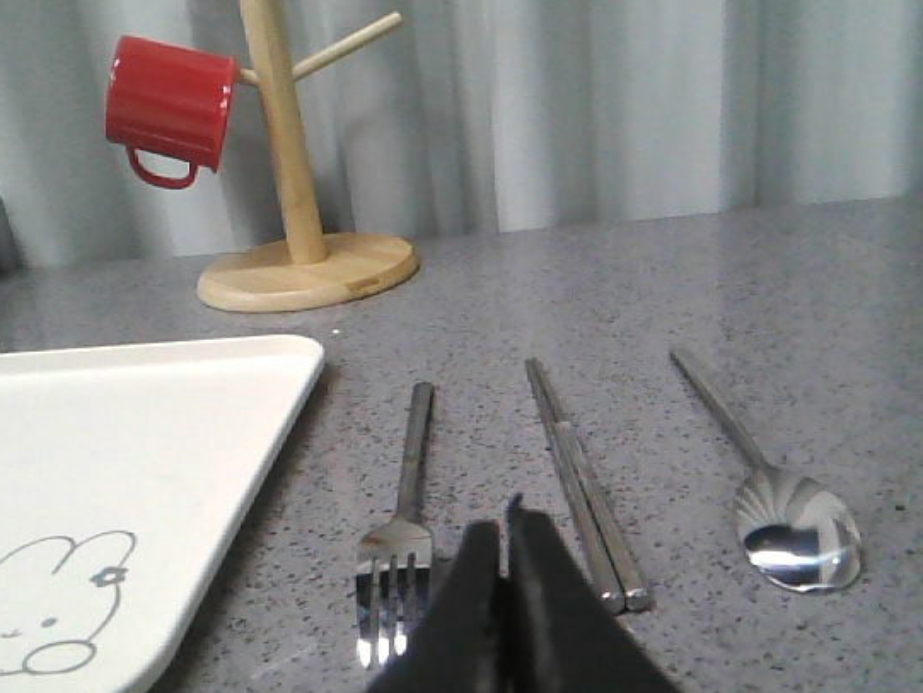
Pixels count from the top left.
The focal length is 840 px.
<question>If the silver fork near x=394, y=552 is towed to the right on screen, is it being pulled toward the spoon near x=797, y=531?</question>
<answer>Yes</answer>
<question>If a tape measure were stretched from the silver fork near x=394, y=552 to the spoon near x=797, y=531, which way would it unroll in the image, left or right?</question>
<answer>Right</answer>
